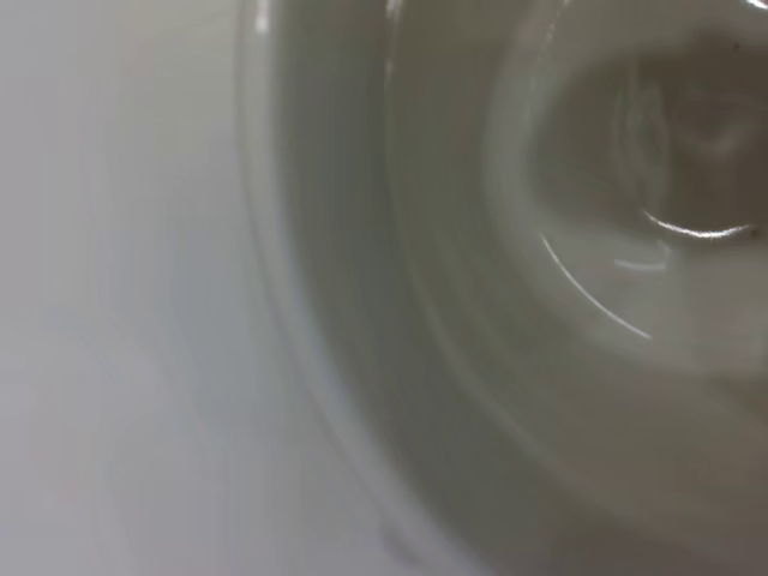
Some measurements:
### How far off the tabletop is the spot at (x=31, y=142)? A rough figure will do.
0 cm.

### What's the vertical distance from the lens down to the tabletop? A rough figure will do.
14 cm.

